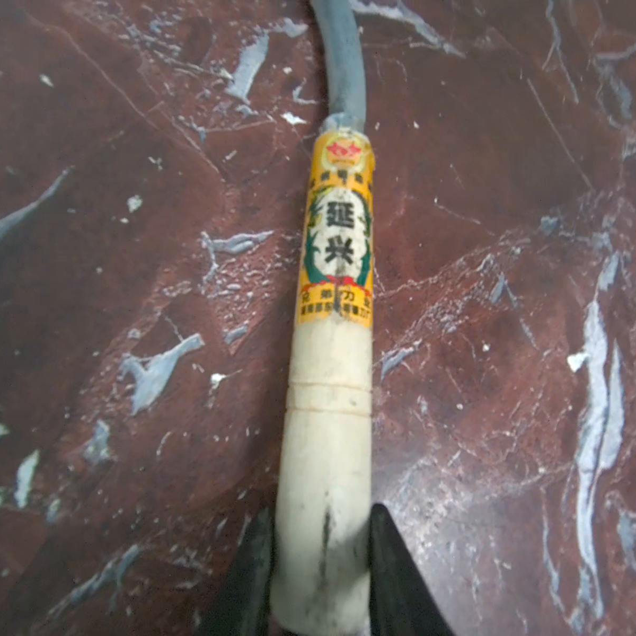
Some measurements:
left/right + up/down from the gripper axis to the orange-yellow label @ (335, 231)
It's 5 millimetres to the right and 62 millimetres up.

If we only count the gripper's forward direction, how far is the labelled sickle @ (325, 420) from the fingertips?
Roughly 6 millimetres ahead of the tips.

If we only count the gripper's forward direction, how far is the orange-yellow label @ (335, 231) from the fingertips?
Roughly 41 millimetres ahead of the tips.

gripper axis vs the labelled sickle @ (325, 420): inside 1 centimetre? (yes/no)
No

